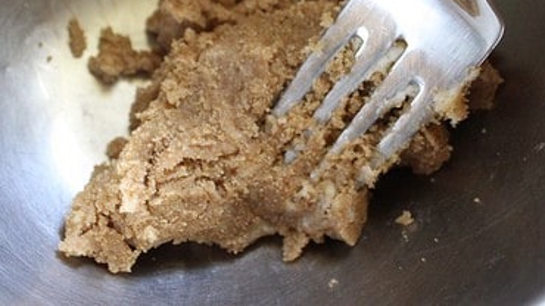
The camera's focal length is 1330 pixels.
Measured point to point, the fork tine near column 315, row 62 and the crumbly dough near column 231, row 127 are 2.3 centimetres apart.
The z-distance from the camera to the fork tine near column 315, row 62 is 29.3 centimetres.
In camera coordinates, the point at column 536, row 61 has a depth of 30.0 centimetres.
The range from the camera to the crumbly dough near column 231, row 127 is 29.3 centimetres.
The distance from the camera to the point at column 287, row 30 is 30.7 centimetres.
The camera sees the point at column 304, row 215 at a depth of 29.7 centimetres.
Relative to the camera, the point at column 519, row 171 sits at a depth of 29.4 centimetres.
